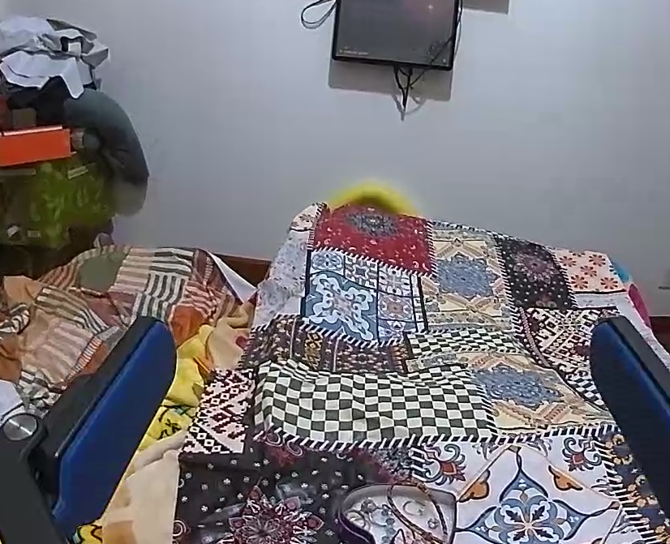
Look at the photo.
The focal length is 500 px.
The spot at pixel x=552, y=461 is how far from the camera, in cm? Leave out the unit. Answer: 45.2
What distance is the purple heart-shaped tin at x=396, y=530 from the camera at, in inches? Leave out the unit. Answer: 14.8
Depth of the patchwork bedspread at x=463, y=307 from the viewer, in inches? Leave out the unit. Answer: 34.9
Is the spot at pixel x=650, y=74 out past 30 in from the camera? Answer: yes
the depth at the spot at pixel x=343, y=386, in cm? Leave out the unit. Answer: 56.8
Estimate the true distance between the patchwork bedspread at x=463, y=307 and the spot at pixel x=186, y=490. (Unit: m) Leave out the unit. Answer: 0.603
